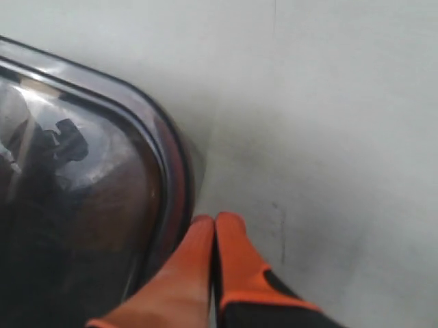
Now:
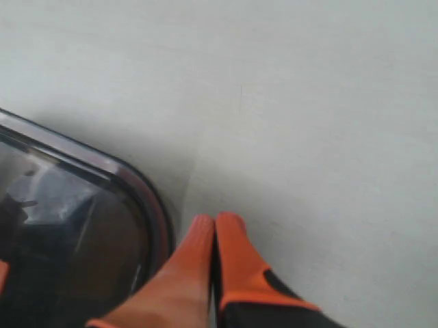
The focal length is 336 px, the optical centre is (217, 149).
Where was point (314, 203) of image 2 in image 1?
[369, 139]
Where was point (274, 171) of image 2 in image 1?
[318, 102]
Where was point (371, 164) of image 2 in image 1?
out of view
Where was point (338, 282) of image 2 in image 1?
[399, 234]
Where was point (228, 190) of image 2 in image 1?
[260, 128]
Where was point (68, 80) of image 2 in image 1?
[73, 8]
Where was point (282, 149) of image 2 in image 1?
[328, 74]
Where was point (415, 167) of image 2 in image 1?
out of view
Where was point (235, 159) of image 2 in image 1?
[269, 90]
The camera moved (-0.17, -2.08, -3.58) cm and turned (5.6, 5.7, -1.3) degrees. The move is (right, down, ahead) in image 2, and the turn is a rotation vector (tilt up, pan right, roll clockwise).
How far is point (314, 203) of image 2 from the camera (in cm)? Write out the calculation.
Match in image 1: (369, 139)
Lens distortion: small
With the camera's turn undone = (369, 139) rotated by (-5.6, -5.7, 1.3) degrees = (330, 175)
Shift in y = 175 − 203 = -28 px
Pixels from centre = 175 − 149 = 26 px
Depth = (focal length × move down − pixels from centre × move ahead) ÷ shift = (336 × (-2.08) − 26 × (-3.58)) ÷ (-28) = (-698.88 − (-93.08)) ÷ (-28) = -605.8 ÷ (-28) = 21.6 cm
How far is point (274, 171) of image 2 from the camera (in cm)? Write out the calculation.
Match in image 1: (318, 102)
Lens distortion: small
With the camera's turn undone = (318, 102) rotated by (-5.6, -5.7, 1.3) degrees = (282, 138)
Shift in y = 138 − 171 = -33 px
Pixels from centre = 138 − 149 = -11 px
Depth = (focal length × move down − pixels from centre × move ahead) ÷ shift = (336 × (-2.08) − (-11) × (-3.58)) ÷ (-33) = (-698.88 − 39.38) ÷ (-33) = -738.26 ÷ (-33) = 22.4 cm
